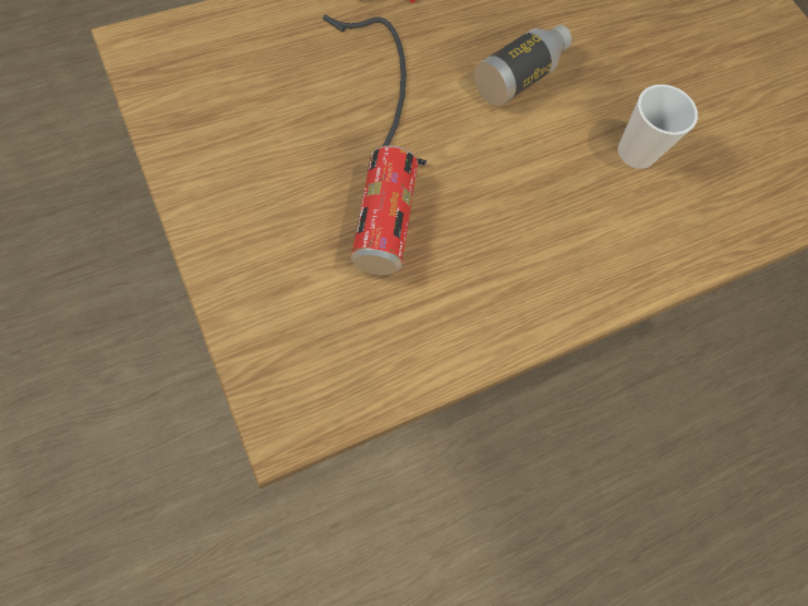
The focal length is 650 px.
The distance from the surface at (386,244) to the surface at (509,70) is 270 mm.
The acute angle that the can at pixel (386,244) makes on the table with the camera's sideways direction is 82 degrees.
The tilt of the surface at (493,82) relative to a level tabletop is 90 degrees.
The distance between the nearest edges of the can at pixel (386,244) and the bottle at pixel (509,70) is 143 mm.
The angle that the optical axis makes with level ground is 67 degrees.
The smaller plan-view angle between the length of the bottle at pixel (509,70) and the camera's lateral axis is 40 degrees.
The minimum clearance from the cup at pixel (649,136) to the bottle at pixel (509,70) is 113 mm.
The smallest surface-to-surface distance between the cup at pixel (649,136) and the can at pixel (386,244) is 247 mm.
